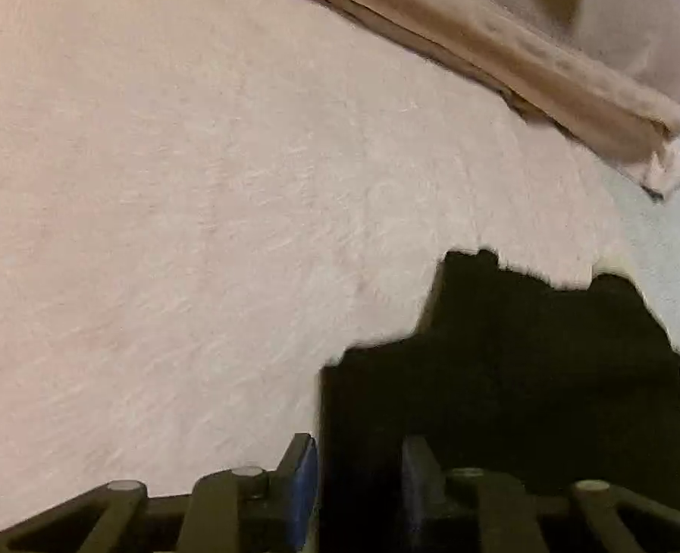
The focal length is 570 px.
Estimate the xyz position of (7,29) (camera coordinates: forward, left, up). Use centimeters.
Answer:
(24.9, 18.2, 14.0)

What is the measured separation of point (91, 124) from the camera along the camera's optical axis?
0.242 metres

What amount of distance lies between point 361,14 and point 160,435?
0.314 m

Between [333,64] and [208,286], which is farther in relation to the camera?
[333,64]

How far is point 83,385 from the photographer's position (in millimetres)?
182

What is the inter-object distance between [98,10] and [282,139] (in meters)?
0.141

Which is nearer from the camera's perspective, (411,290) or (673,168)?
(411,290)

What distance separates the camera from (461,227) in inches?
12.56

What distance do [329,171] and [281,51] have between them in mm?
97

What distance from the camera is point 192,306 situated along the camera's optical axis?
21.9cm

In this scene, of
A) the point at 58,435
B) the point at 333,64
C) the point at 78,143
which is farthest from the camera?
the point at 333,64

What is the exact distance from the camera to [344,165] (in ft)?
0.990

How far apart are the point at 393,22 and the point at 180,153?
202mm

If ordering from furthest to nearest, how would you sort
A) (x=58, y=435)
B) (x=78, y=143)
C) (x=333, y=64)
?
(x=333, y=64) > (x=78, y=143) > (x=58, y=435)

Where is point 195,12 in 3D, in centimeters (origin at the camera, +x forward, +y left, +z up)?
(31.6, 9.0, 16.5)

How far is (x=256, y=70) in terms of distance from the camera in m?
0.312

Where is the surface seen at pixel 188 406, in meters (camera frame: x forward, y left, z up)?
(0.197, 0.056, -0.046)

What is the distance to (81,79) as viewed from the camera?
25.3 centimetres

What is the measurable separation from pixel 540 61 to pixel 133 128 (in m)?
0.295

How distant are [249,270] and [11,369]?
0.354 ft

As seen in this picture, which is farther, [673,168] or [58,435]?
[673,168]

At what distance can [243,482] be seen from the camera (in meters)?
0.101

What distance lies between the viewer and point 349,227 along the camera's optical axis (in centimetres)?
28.0
